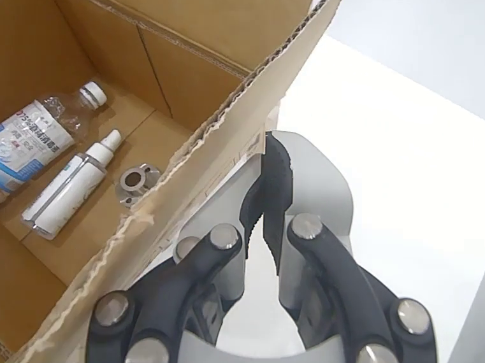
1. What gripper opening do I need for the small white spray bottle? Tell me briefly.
Close to 39 mm.
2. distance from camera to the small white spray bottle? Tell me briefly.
Somewhere near 331 mm.
